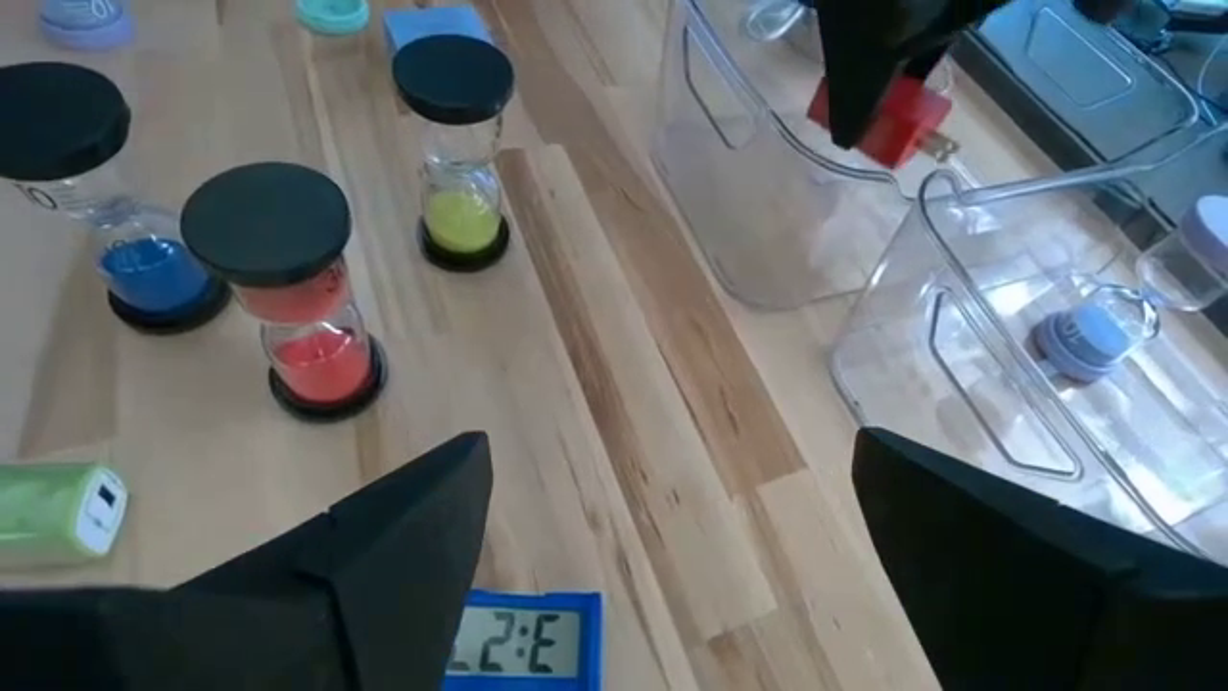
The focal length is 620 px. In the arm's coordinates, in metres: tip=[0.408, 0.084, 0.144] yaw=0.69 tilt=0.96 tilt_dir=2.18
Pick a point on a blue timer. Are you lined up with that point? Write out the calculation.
Blue timer: pixel (526, 649)
Spot straight below the gripper: (609, 619)
Error right in the image ~ -0.030 m
Error up in the image ~ -0.013 m
Image right, in the arm's axes = (cos(yaw), sin(yaw)) = (cos(0.69), sin(0.69)) = (0.771, 0.637)
Image up, in the arm's axes = (-sin(yaw), cos(yaw)) = (-0.637, 0.771)
Move = error right * image right + error up * image up = -0.030 * (0.771, 0.637) + (-0.013) * (-0.637, 0.771) = (-0.015, -0.029) m
New position = tip + move = (0.408, 0.084) + (-0.015, -0.029) = (0.393, 0.055) m
Distance to move = sqrt((-0.015)**2 + (-0.029)**2) = 0.033 m
Lined up (within 0.02 m)? 0.033 >= 0.02, so no
